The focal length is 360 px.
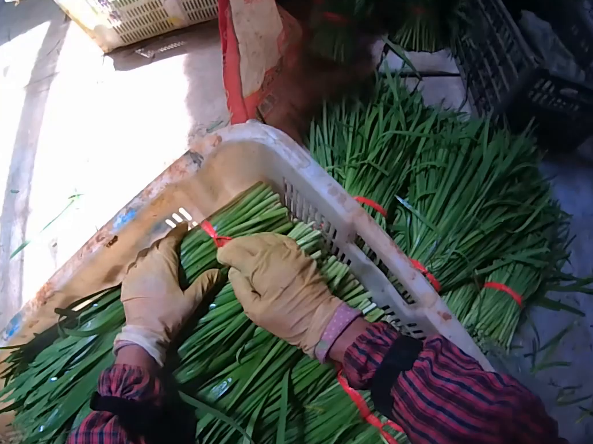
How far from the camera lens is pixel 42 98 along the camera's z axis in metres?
0.92

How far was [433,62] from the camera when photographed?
0.85m

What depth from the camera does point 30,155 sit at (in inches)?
33.32

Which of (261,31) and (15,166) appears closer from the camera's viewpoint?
(261,31)

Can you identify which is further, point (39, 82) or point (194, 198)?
point (39, 82)

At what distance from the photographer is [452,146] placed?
0.63 metres

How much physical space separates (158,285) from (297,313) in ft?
0.52

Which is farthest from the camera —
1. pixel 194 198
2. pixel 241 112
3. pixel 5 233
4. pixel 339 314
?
pixel 5 233

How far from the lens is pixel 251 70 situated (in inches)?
24.37

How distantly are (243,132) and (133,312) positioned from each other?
0.24m

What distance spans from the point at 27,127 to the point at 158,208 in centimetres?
92.7

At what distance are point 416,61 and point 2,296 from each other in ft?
4.29

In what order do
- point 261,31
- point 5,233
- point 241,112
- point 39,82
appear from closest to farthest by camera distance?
point 261,31
point 241,112
point 5,233
point 39,82

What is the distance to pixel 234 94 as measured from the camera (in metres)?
0.61

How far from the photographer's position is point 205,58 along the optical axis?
36.26 inches

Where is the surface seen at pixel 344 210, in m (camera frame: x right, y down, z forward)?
(0.049, -0.012, 0.356)

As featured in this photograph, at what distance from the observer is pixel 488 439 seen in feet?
0.68

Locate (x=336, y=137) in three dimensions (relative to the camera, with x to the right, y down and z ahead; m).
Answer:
(0.083, -0.170, 0.700)

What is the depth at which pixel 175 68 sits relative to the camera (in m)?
0.92

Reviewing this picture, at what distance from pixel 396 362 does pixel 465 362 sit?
6.6 centimetres

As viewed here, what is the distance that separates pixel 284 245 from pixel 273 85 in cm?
54.4

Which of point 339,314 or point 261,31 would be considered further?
point 261,31

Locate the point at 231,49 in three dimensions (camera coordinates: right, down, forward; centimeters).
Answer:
(-9.9, -29.5, 54.5)
